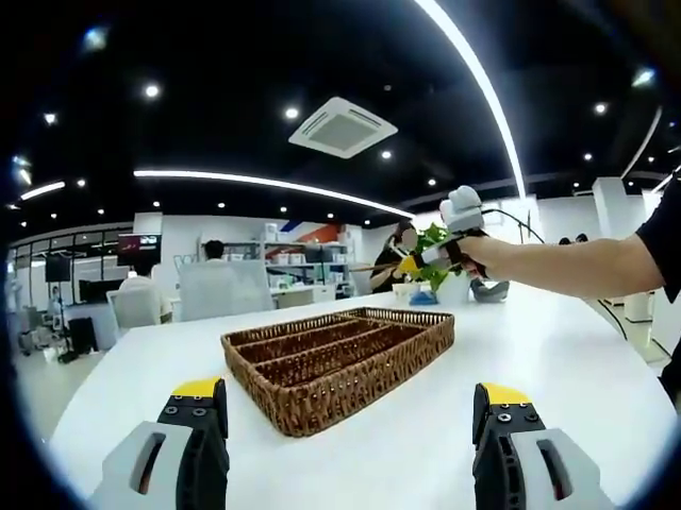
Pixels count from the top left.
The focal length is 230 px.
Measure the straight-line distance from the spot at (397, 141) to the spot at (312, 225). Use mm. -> 3082mm
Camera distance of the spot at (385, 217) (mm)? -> 5344mm
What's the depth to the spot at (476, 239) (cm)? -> 32.7cm
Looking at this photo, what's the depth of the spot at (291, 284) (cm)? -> 340.6cm
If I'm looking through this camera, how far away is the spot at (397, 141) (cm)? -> 260.3cm
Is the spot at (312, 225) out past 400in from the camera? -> no
